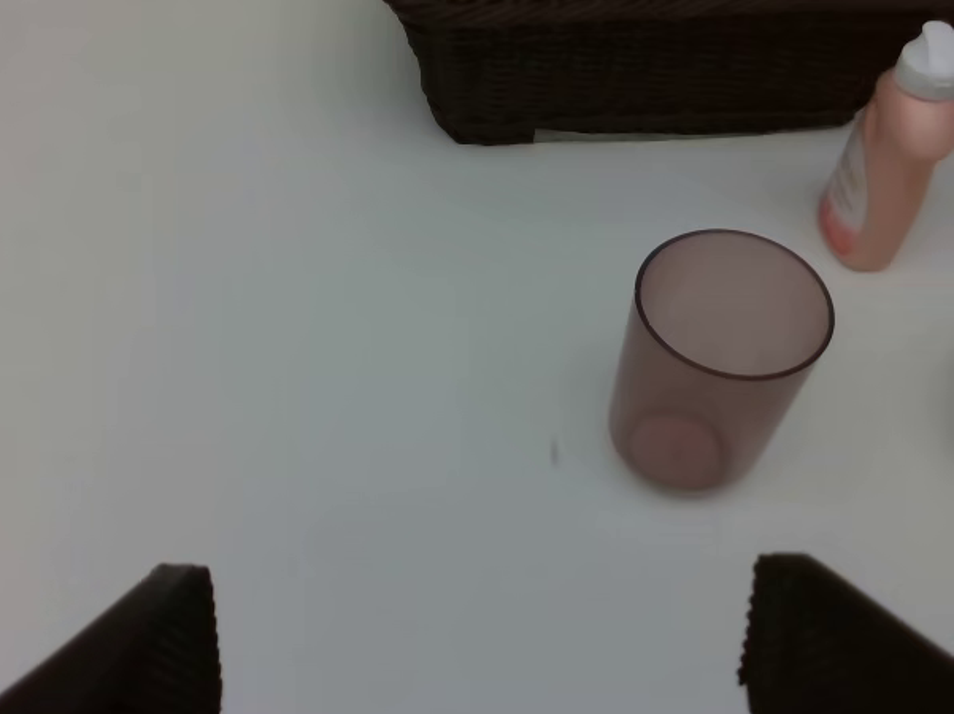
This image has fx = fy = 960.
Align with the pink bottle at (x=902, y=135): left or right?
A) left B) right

B)

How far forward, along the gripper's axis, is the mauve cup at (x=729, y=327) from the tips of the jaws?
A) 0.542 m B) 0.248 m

B)

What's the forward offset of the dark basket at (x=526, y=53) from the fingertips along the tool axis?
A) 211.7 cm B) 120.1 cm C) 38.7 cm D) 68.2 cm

C)

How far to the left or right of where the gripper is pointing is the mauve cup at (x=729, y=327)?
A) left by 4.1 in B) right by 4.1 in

B)

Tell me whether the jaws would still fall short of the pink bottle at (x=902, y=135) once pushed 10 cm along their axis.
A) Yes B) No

A)

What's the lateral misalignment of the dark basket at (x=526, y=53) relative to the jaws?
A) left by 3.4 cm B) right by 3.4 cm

B)

